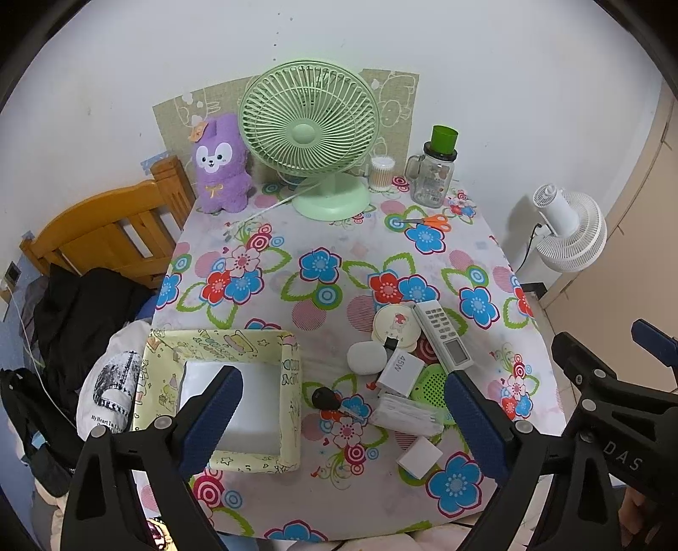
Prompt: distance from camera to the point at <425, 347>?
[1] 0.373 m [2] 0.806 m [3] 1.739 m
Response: [1]

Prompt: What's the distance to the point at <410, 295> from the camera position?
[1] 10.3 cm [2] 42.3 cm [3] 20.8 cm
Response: [2]

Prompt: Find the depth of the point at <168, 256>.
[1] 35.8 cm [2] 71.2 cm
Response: [2]

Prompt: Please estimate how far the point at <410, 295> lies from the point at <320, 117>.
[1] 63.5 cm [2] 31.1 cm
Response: [2]

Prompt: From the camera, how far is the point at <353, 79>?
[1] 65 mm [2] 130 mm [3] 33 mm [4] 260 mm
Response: [4]

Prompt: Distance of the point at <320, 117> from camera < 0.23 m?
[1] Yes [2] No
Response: [2]

